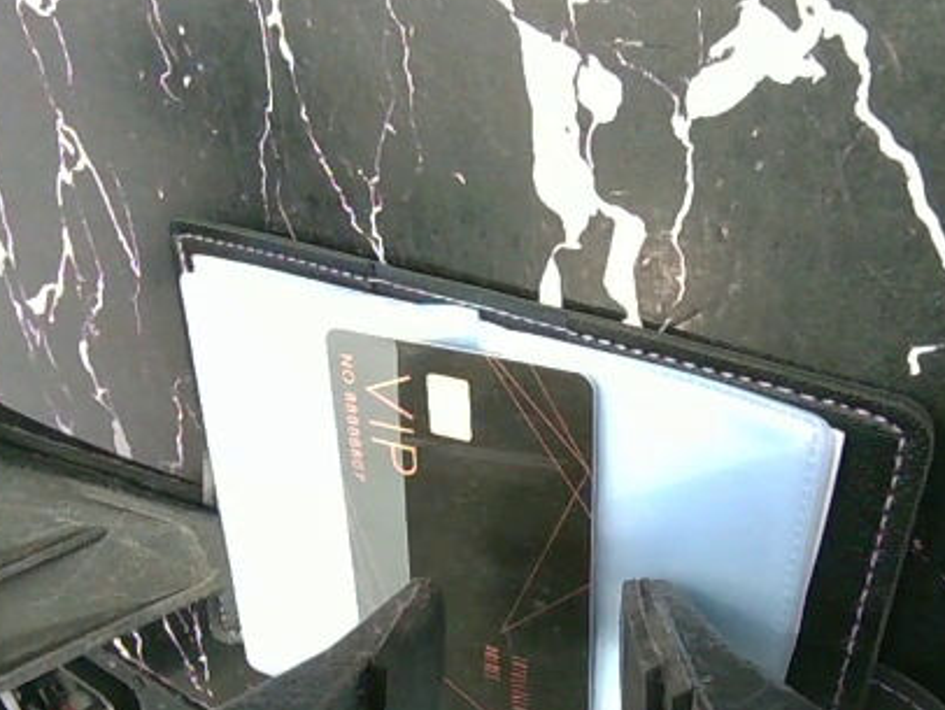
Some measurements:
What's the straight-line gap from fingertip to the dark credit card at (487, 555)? roughly 0.7 in
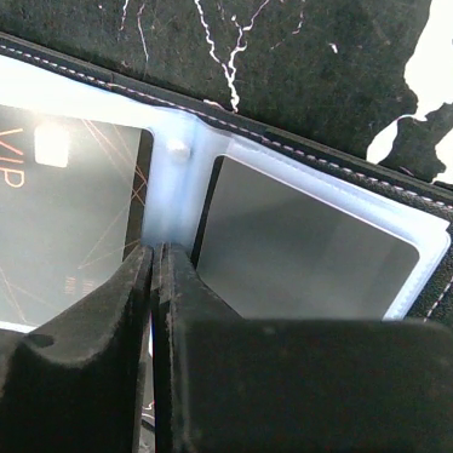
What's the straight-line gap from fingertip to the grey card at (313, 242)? roughly 2.0 in
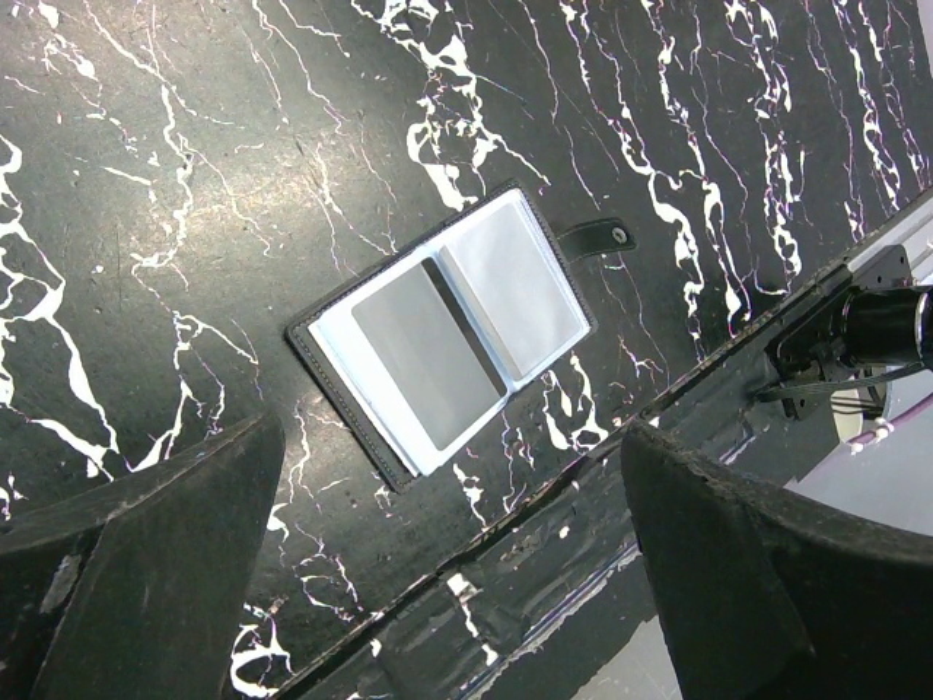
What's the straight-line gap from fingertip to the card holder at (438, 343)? roughly 5.7 in
